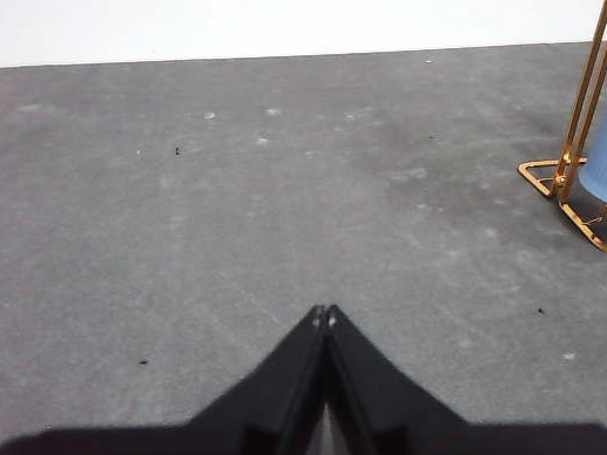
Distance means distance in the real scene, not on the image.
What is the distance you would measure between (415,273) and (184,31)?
49.9cm

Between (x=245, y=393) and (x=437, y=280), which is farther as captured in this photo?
(x=437, y=280)

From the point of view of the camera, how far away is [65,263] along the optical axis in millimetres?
349

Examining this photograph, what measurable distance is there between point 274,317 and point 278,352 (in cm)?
20.2

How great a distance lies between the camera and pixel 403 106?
1.844 feet

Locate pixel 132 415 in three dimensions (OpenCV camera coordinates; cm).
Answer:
(-7.9, 8.7, 25.4)

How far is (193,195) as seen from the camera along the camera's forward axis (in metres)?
0.415

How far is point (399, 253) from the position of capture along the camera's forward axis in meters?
0.350

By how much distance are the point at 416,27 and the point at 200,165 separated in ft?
1.360

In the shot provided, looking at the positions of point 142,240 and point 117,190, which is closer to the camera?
point 142,240

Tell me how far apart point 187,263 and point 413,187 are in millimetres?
187

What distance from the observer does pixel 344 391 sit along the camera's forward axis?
94 millimetres

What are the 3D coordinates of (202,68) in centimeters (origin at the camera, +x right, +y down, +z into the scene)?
(-12.6, -19.9, 67.0)

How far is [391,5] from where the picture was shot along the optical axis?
0.693 meters

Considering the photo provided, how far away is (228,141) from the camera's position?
1.625ft

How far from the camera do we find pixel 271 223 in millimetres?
383

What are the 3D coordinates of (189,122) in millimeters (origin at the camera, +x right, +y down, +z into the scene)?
(-113, -105, 533)

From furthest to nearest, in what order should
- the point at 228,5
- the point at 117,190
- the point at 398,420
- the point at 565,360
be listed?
1. the point at 228,5
2. the point at 117,190
3. the point at 565,360
4. the point at 398,420

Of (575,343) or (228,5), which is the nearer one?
(575,343)

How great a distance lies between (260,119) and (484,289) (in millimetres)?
303

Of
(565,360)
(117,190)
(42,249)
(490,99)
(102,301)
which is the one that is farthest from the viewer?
(490,99)

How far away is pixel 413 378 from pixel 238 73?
490mm

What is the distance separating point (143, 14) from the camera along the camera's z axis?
2.185 ft
